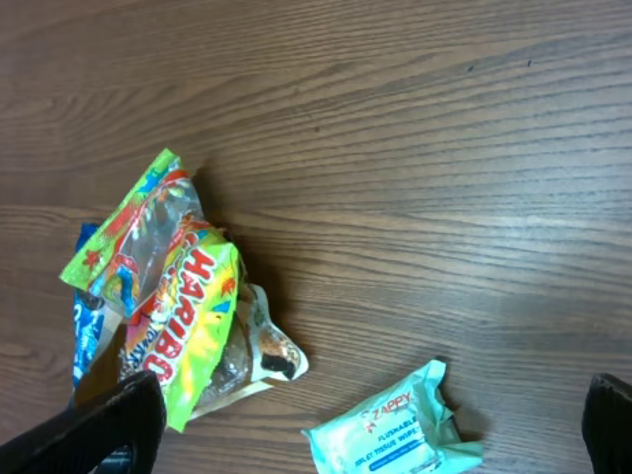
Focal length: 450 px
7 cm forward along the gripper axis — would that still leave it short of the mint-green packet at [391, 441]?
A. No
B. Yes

B. Yes

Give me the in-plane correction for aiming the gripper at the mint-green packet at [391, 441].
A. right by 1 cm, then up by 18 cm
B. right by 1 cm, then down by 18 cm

B. right by 1 cm, then down by 18 cm

